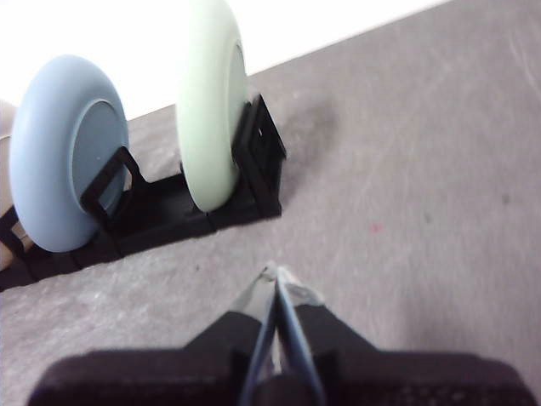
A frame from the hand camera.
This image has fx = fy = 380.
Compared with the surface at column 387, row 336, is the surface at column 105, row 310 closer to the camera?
Nope
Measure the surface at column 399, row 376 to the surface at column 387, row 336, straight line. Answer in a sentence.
Measured in 3D, the distance from the surface at column 399, row 376 to the surface at column 387, row 336 is 186 mm.
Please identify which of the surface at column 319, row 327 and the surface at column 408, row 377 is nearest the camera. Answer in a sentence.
Of the surface at column 319, row 327 and the surface at column 408, row 377, the camera is closer to the surface at column 408, row 377.
